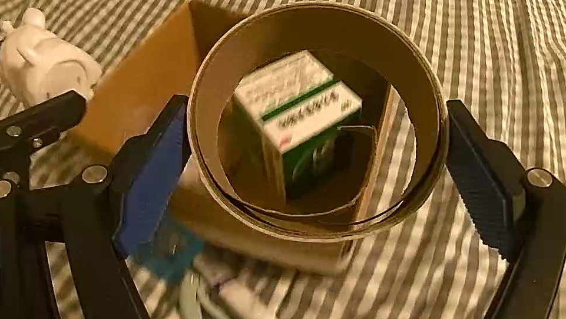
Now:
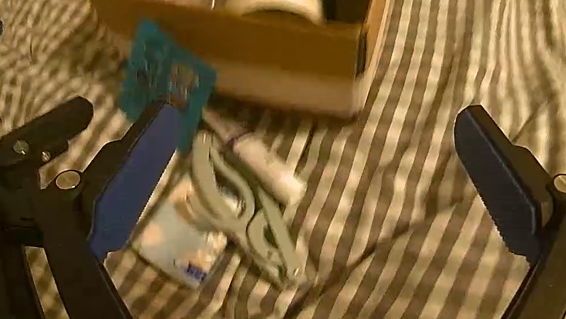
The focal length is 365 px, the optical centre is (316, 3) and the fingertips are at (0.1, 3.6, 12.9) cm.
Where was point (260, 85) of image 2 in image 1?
[249, 246]
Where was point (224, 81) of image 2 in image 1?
[212, 236]
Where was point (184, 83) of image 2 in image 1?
[172, 244]
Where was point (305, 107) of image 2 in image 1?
[291, 264]
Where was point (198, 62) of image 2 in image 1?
[187, 230]
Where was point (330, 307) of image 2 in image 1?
out of view
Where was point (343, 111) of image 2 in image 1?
[326, 271]
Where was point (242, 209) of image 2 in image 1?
out of view
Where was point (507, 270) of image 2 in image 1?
out of view
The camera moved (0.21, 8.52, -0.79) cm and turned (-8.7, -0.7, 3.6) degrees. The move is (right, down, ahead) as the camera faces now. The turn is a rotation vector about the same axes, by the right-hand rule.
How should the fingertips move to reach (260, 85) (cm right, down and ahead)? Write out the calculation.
In image 1: (249, 246)
Lens distortion: too large to triangulate
Depth ≈ 24.8 cm
Right of the camera ≈ -3.9 cm
Down from the camera ≈ 5.7 cm
Offset = (right, down, depth) − fingertips = (-3.9, 5.7, 24.8) − (0.1, 3.6, 12.9) = (-4.0, 2.1, 11.9) cm
Between the fingers? no
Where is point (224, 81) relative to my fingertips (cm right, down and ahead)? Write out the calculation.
In image 1: (212, 236)
Lens distortion: too large to triangulate
Depth ≈ 25.4 cm
Right of the camera ≈ -6.7 cm
Down from the camera ≈ 5.6 cm
Offset = (right, down, depth) − fingertips = (-6.7, 5.6, 25.4) − (0.1, 3.6, 12.9) = (-6.8, 2.0, 12.5) cm
Between the fingers? no
